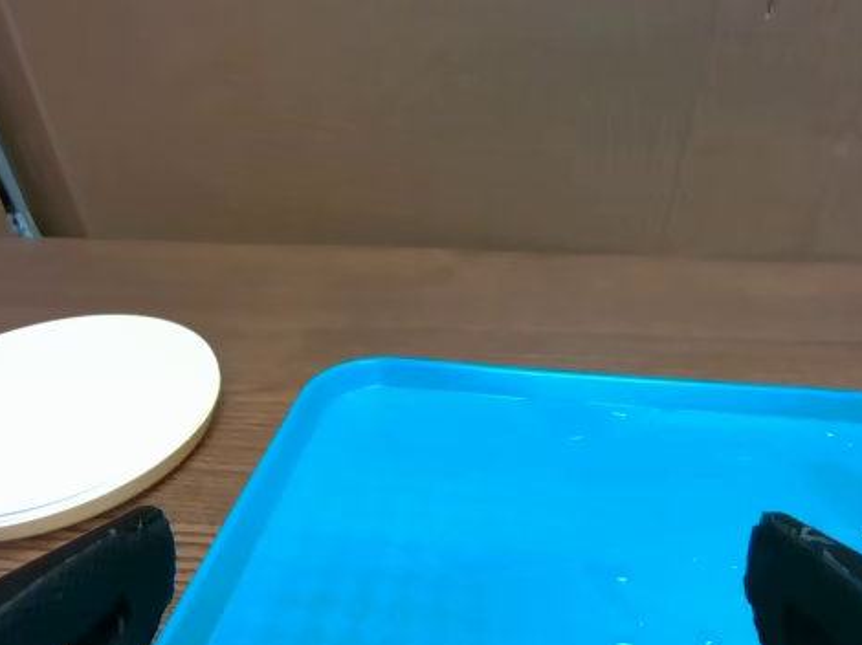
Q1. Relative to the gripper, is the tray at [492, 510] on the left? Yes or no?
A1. no

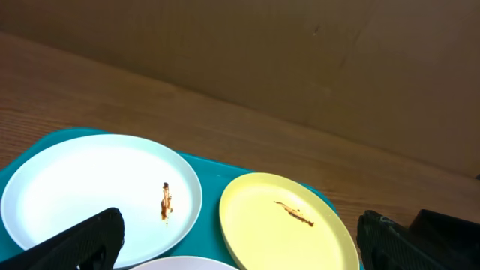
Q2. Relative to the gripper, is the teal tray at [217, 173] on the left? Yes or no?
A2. yes

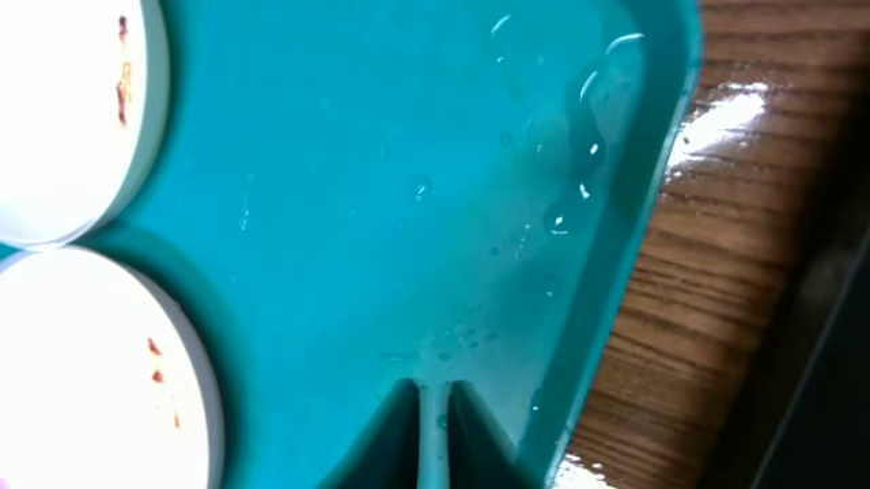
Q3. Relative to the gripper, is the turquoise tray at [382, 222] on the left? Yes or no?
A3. yes

